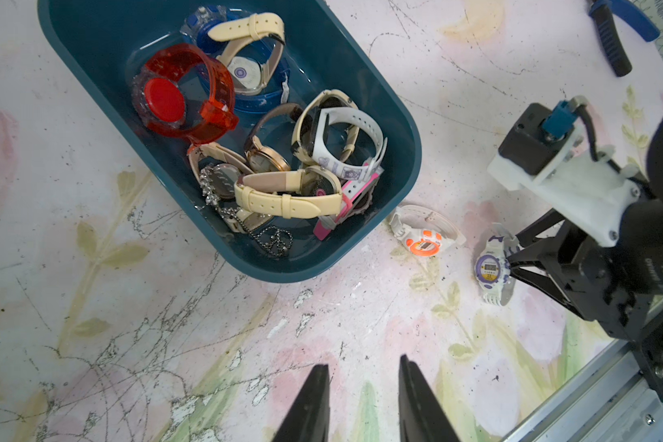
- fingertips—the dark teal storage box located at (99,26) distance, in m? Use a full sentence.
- The Euclidean distance from the gripper fingertips to the dark teal storage box located at (99,26) is 0.28 m.
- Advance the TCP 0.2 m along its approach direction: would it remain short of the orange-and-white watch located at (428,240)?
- no
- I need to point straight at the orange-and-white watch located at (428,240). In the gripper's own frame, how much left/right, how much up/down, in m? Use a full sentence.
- To center the orange-and-white watch located at (428,240) on the tool axis, the gripper moves 0.06 m right and 0.03 m down.
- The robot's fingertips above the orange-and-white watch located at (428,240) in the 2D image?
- No.
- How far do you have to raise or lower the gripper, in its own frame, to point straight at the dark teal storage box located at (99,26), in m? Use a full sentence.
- In the gripper's own frame, the vertical correction needed to align with the dark teal storage box located at (99,26) is 0.12 m up.
